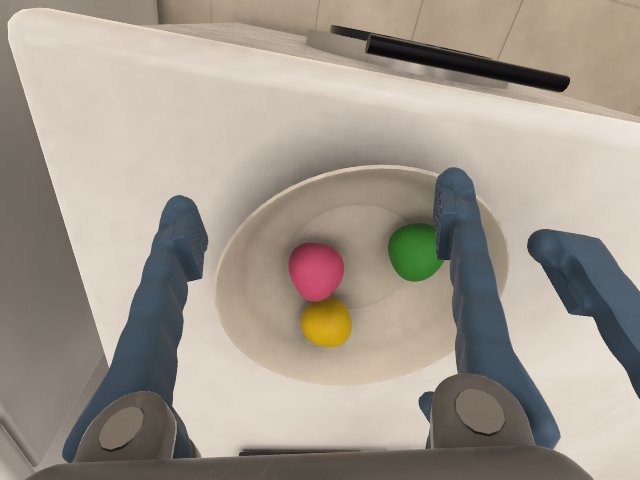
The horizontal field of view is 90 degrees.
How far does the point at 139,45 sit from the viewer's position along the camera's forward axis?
20.9 cm

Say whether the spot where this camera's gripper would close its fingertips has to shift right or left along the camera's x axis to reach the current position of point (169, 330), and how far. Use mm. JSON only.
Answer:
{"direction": "left", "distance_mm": 50}

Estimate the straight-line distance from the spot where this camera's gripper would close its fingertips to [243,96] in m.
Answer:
0.111

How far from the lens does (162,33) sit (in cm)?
21.7

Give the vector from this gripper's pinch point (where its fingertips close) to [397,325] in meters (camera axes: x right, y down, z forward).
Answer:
(0.086, 0.110, 0.171)

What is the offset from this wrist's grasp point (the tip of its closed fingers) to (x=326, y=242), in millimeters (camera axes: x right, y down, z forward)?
(8, 20, 119)

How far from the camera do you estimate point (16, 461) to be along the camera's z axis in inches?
20.86

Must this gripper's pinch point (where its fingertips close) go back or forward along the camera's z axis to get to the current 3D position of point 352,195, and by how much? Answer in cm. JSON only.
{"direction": "forward", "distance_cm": 8.7}

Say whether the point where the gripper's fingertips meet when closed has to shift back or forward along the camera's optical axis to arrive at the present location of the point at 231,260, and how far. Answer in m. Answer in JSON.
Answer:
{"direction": "forward", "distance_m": 0.070}

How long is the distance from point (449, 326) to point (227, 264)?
22.2 cm

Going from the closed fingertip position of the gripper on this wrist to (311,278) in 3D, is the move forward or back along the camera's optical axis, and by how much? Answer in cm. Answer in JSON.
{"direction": "forward", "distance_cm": 8.4}

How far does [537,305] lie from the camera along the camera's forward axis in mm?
375

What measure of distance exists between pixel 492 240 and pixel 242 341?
227 millimetres

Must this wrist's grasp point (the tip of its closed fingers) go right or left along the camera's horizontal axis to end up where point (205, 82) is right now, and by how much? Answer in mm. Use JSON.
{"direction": "left", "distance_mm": 76}

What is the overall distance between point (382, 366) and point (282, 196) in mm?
227

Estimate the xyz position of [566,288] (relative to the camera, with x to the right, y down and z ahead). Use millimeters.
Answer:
(105, 21, 136)

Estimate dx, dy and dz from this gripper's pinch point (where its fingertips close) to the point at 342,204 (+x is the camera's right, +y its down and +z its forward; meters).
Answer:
(0.022, -0.012, 0.096)

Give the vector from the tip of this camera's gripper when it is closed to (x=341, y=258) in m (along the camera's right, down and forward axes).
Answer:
(0.021, 0.034, 0.103)

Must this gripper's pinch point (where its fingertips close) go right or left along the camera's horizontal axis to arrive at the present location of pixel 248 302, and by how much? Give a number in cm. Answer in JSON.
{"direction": "left", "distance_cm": 6.4}

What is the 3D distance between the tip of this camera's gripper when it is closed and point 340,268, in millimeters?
105
